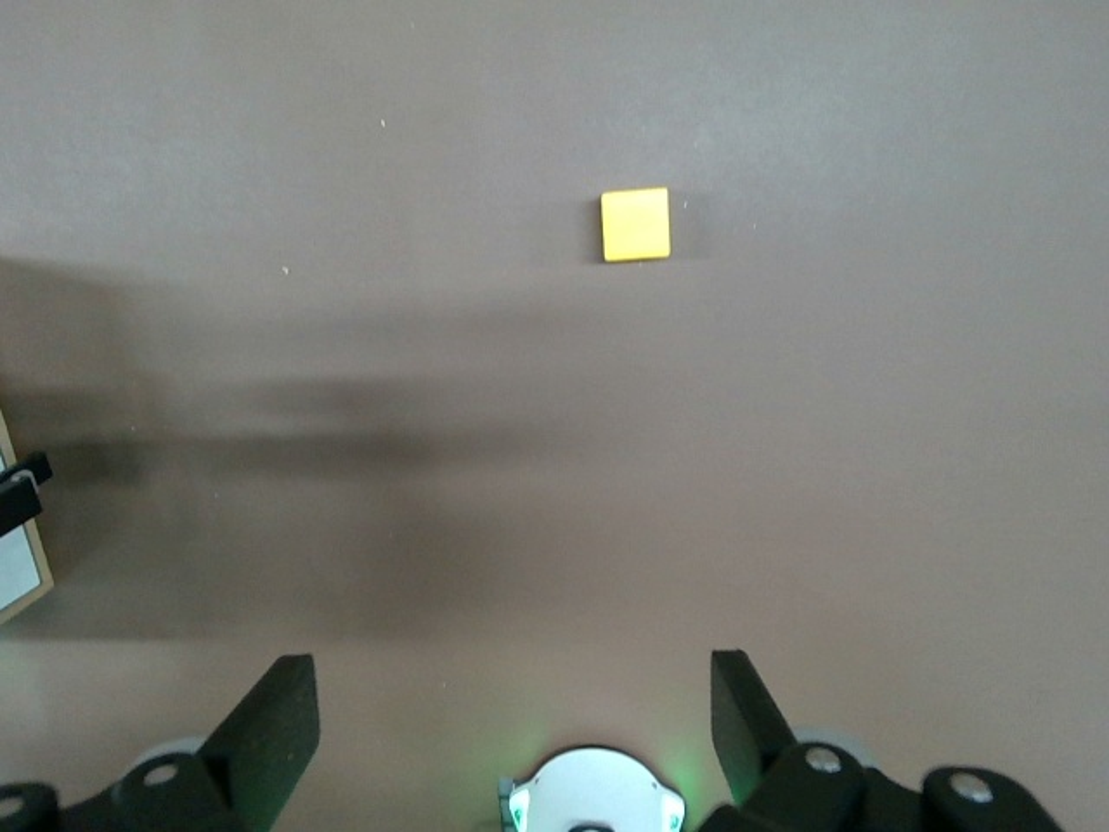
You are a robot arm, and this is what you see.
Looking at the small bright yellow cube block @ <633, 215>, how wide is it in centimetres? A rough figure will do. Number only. 5
